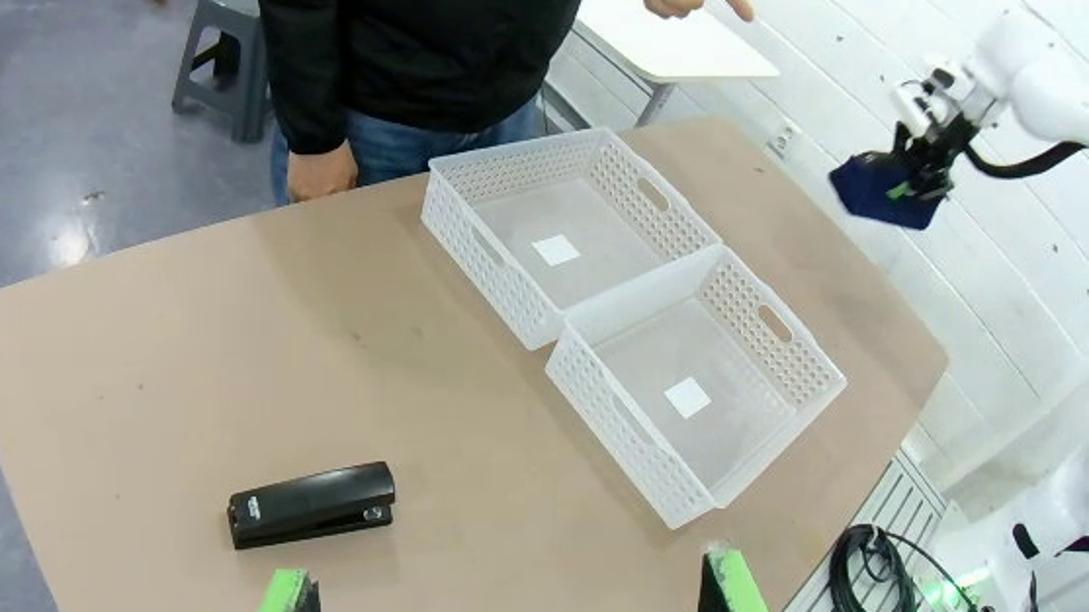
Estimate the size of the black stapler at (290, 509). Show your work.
Physical span ≈ 11.4 cm
Edge pixels: (230, 520), (394, 491)
Span in the image = √((394 - 230)² + (520 - 491)²) = 167 px
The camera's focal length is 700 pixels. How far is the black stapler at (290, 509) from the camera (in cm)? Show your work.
Distance = focal length · physical span / span in the image = 700 · 11.4 / 167 = 47.8 cm
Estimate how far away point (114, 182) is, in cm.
175.1
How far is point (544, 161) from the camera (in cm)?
79.1
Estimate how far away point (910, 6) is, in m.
1.412
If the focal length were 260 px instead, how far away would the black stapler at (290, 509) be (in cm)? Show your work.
Distance = focal length · physical span / span in the image = 260 · 11.4 / 167 = 17.7 cm
